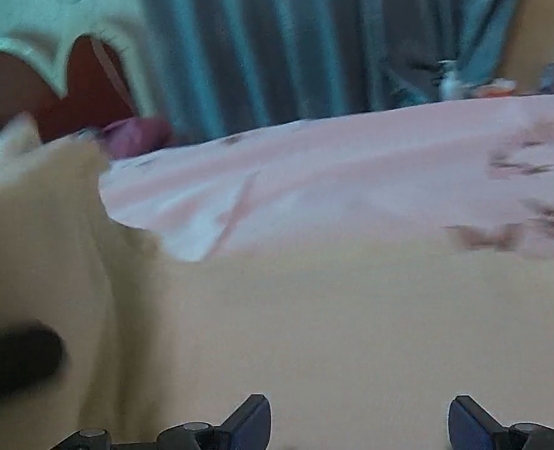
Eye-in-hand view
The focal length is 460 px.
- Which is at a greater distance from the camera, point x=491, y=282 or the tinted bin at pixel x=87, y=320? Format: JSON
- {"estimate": null}
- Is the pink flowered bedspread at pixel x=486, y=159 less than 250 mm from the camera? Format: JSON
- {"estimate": false}
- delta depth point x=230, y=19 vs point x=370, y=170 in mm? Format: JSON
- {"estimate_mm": 1058}
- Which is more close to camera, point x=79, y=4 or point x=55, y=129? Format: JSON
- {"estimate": "point x=79, y=4"}
